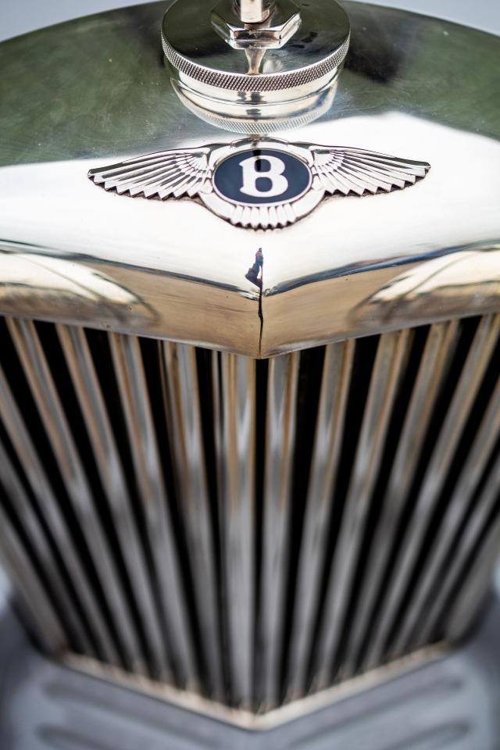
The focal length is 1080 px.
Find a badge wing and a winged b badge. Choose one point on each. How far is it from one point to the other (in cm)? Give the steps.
Badge wing: pixel (160, 173), depth: about 43.8 cm
Winged b badge: pixel (259, 178), depth: about 43.3 cm
Gap in the image plane: about 4.0 cm
Depth gap = 43.8 - 43.3 = 0.5 cm
Straight-line distance = sqrt(gap in the image plane^2 + depth gap^2) = sqrt(4.0^2 + 0.5^2) = 4.0 cm
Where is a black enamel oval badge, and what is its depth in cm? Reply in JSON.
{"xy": [262, 177], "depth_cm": 43.3}
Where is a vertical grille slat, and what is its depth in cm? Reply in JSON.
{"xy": [360, 498], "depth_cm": 58.1}
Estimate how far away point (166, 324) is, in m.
0.448
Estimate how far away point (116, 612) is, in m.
0.705
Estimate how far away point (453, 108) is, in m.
0.469
